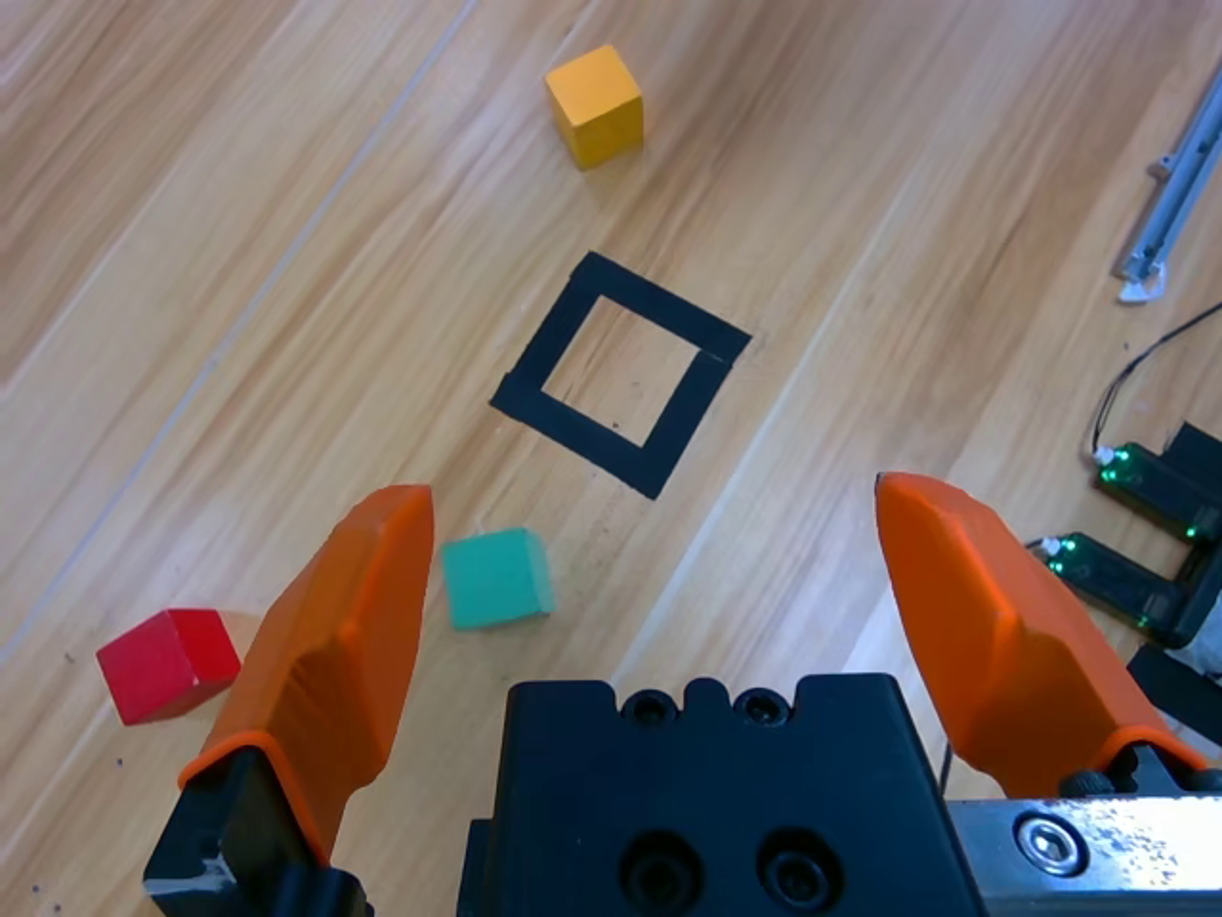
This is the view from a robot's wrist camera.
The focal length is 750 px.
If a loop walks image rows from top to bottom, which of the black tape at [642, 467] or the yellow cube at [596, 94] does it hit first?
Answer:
the yellow cube
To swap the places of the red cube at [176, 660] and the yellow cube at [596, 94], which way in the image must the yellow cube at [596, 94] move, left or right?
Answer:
left
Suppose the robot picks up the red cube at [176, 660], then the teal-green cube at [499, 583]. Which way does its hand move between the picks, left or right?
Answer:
right
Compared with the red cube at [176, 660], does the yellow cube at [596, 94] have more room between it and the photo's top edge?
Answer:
no
